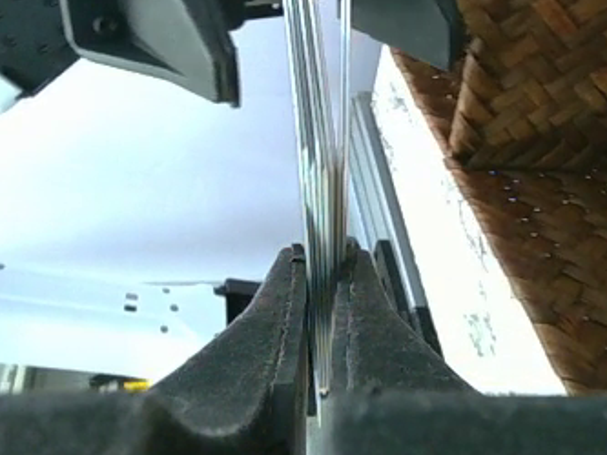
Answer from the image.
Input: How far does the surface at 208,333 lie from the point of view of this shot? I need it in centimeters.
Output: Around 51.8 cm.
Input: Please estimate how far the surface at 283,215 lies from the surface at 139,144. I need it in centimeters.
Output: It's about 19.1 cm.
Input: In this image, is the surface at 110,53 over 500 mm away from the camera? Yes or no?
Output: No
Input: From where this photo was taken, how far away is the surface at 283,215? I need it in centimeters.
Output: Around 85.4 cm.
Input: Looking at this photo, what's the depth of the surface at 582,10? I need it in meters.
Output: Approximately 0.209 m.
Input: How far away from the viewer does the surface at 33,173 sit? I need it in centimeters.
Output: Roughly 75.8 cm.
